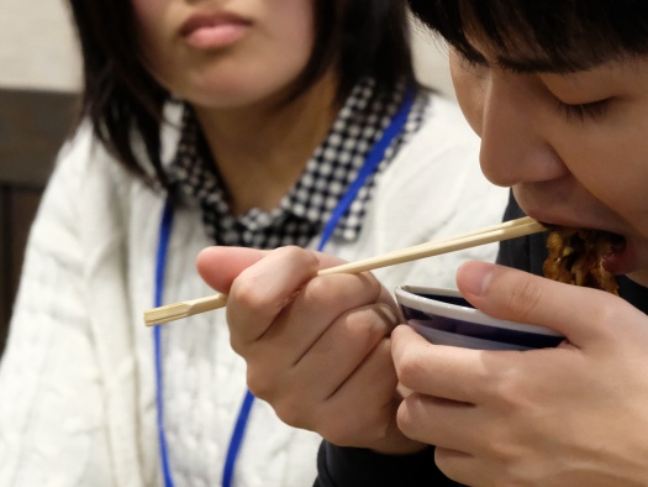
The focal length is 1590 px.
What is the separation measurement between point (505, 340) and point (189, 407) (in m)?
1.15

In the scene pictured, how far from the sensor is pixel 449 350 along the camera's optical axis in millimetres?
1004

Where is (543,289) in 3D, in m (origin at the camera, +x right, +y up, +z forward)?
(0.13, -0.03, 0.96)

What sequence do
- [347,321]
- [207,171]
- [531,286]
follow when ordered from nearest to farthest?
[531,286]
[347,321]
[207,171]

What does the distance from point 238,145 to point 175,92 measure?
0.12m

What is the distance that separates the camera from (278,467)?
1.98 m

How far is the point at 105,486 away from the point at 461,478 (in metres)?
1.16

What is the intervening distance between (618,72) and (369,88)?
47.1 inches

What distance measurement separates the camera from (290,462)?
77.9 inches

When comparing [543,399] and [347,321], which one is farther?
[347,321]

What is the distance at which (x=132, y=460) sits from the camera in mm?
2144

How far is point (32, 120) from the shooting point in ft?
10.3

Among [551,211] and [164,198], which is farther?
[164,198]

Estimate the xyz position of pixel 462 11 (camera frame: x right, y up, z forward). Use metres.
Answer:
(0.08, 0.14, 0.97)

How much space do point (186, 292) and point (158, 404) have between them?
15 cm

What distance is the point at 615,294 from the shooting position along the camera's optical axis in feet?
3.25

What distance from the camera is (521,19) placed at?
3.07ft

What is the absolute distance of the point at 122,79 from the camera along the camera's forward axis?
2.16 meters

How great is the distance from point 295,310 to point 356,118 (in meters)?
0.99

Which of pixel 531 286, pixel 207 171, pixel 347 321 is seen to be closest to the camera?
pixel 531 286

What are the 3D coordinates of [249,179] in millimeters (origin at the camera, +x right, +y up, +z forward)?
(-100, 87, 2178)

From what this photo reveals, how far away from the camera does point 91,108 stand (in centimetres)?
221

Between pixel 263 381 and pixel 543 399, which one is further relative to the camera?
pixel 263 381
